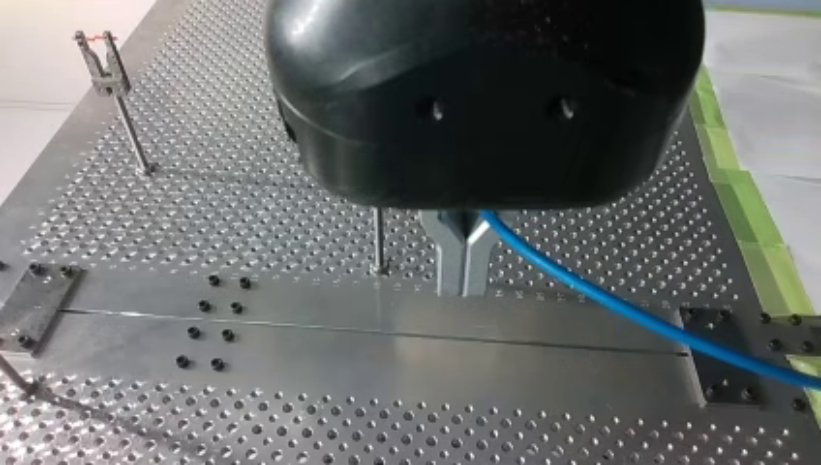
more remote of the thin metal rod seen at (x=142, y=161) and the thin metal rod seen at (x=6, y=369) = thin metal rod seen at (x=142, y=161)
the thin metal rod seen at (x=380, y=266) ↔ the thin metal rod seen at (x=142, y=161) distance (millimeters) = 307
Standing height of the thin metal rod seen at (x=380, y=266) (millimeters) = 67
